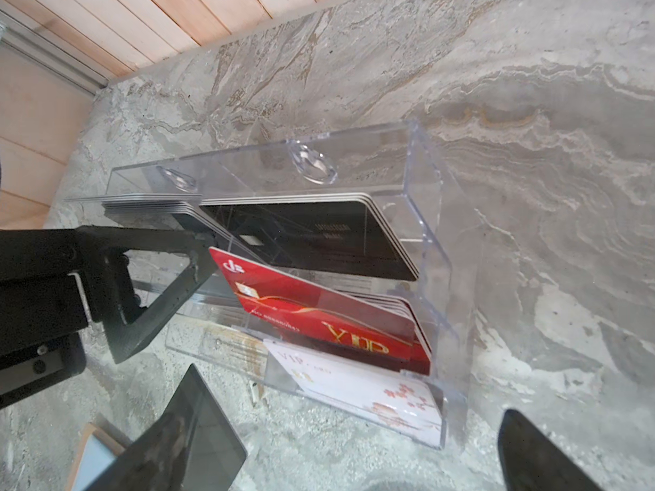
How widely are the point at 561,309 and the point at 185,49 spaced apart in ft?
1.749

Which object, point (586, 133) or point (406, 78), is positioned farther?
point (406, 78)

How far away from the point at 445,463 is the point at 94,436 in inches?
11.75

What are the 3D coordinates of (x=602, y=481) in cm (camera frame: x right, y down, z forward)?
(10.3, 8.3, 13.5)

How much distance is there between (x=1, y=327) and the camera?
152 mm

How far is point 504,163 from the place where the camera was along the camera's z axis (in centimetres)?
18.5

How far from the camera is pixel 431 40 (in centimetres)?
23.2

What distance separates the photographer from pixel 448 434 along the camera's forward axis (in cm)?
16.8

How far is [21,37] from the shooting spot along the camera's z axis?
549 millimetres

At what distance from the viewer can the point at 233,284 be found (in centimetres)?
16.4

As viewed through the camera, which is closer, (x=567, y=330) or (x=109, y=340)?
(x=567, y=330)

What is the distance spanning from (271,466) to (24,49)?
2.250 ft

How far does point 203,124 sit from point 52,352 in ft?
0.846

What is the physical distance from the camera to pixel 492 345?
0.548 ft

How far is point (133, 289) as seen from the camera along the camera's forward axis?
18.9 cm

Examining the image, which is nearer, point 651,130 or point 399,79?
point 651,130

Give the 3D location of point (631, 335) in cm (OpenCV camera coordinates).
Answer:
(12.1, 3.3, 13.9)
